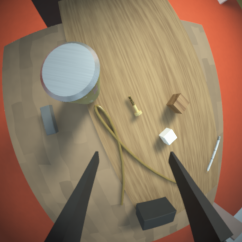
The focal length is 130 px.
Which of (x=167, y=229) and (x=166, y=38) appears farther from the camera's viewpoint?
(x=167, y=229)

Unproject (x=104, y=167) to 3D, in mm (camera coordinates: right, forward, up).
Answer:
(-34, 243, -95)

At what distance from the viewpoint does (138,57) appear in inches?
8.86

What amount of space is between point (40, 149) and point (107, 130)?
147mm

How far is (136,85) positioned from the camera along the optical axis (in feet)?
0.759

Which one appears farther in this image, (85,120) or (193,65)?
(193,65)

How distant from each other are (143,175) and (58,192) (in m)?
0.199

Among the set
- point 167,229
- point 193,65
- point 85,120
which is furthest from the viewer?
point 167,229

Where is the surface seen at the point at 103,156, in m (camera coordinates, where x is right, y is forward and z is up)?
(-0.035, 0.240, -0.071)

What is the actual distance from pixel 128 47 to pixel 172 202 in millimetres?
411

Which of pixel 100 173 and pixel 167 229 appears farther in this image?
pixel 167 229

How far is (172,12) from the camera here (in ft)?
0.731

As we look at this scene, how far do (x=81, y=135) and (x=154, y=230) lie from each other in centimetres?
39.8

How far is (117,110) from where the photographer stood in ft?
0.760

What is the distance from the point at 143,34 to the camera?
0.724 feet

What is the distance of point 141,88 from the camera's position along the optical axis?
0.234m

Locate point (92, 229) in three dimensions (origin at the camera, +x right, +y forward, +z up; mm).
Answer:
(-85, 261, -318)

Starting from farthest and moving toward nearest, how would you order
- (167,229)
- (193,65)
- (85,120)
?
(167,229) → (193,65) → (85,120)

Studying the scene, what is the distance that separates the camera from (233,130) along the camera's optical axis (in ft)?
4.737

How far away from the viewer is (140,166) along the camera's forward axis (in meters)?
0.253

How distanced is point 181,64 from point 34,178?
429mm

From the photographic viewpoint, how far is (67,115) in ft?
0.721

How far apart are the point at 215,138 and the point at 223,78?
170.4cm
